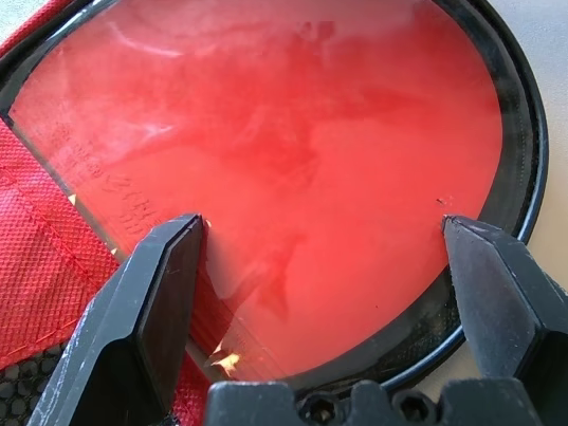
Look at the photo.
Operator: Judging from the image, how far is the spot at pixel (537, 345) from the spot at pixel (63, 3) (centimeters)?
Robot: About 18.2 cm.
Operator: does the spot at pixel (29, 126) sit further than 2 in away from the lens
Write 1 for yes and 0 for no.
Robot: 1
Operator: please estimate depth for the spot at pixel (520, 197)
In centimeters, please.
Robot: About 12.8 cm.
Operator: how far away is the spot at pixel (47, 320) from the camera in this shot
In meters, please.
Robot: About 0.105 m.
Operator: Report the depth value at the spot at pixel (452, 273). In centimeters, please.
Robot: About 11.3 cm.
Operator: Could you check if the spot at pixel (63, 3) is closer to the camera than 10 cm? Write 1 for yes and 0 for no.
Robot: 0
